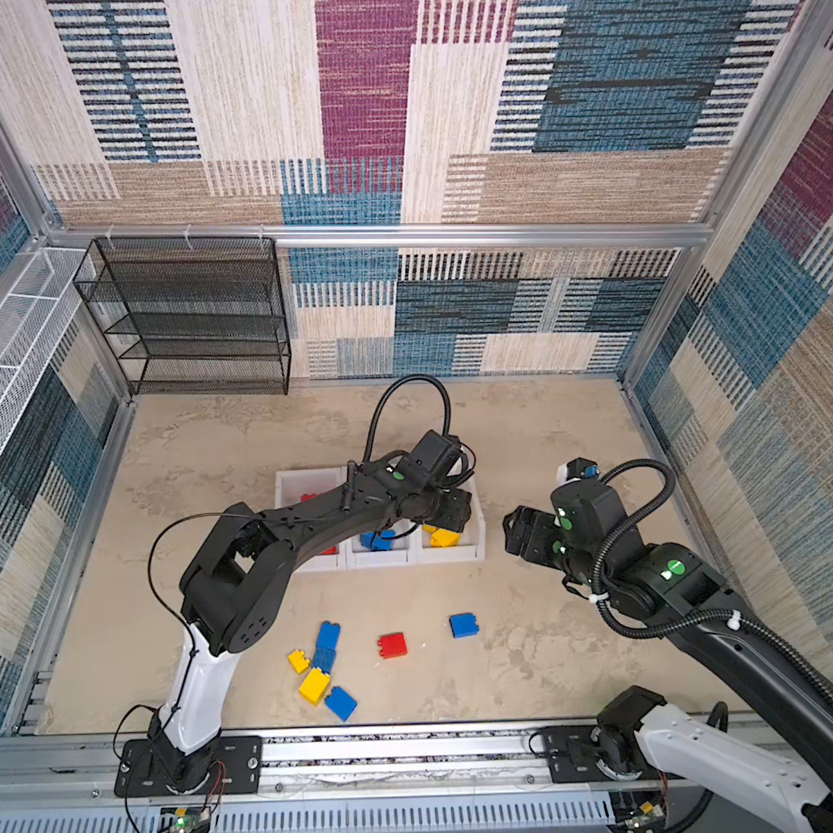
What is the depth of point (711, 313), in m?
0.98
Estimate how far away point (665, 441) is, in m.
1.14
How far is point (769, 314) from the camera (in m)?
0.84
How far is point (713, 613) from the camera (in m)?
0.48
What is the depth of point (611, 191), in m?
0.92
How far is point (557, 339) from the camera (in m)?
1.20
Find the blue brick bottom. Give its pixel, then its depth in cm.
(339, 700), 80.2 cm
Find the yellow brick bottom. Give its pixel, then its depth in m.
(313, 688), 0.794 m
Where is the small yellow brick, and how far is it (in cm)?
(298, 661), 83.1 cm
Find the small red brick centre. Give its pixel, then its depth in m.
(389, 645), 0.850 m
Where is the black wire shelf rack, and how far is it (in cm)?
(175, 314), 111.6 cm
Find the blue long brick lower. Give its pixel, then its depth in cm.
(329, 633), 86.3 cm
